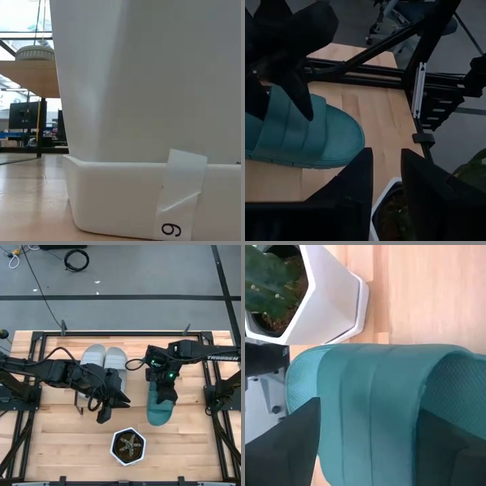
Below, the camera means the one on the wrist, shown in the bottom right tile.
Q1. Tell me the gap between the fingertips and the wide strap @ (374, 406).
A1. 0.3 in

